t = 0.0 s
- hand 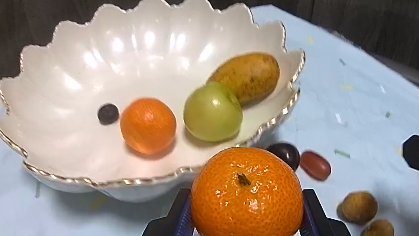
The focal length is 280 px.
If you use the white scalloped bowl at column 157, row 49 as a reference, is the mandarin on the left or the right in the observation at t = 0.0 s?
right
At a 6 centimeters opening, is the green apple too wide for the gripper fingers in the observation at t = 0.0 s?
no
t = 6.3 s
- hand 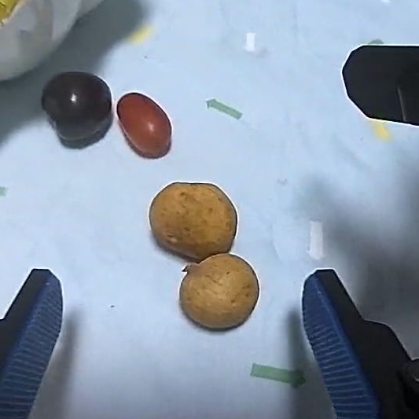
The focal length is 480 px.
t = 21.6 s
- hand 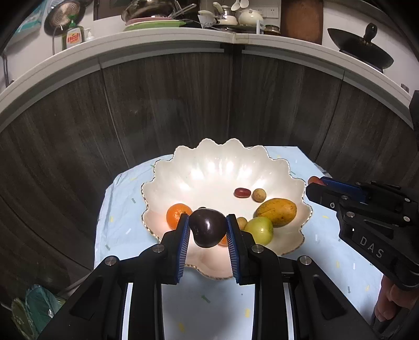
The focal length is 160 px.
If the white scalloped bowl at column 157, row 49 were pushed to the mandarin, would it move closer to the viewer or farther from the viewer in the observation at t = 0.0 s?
closer
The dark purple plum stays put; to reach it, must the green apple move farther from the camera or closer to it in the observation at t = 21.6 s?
closer
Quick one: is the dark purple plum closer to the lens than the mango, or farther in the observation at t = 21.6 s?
closer
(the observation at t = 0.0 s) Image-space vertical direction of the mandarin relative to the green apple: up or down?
down
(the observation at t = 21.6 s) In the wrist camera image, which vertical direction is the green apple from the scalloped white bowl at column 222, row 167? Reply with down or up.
down
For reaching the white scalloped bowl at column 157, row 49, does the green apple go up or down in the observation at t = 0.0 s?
up
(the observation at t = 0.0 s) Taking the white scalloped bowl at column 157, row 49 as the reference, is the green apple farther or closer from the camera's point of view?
closer
